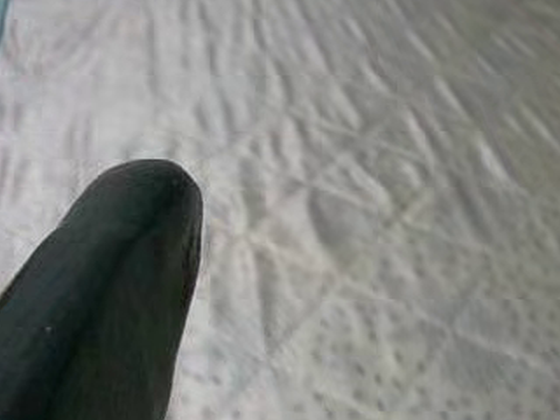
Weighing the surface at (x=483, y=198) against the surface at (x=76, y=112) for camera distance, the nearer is the surface at (x=483, y=198).
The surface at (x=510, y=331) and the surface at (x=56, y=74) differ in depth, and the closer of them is the surface at (x=510, y=331).
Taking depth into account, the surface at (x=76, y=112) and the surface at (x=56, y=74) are 8.5cm apart.
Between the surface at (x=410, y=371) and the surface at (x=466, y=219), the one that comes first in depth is the surface at (x=410, y=371).
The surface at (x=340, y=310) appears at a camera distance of 55.0cm.
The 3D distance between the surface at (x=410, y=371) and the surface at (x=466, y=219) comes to 17.8cm.
